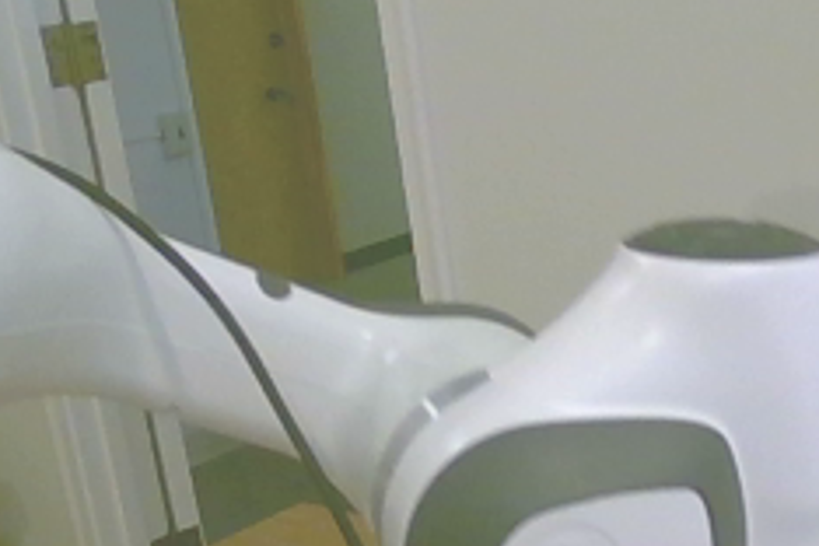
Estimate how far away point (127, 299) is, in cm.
46.8
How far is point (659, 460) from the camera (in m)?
0.419
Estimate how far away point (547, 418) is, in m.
0.425
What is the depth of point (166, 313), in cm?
48.2
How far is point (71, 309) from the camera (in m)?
0.437
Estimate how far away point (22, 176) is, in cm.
39.7
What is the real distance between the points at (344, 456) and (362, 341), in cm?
4.4
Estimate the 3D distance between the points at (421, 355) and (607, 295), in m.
0.090
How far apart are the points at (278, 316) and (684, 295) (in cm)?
15.6
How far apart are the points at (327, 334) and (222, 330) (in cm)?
4.0
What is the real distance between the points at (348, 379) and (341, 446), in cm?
2.5
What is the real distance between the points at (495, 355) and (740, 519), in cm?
10.7
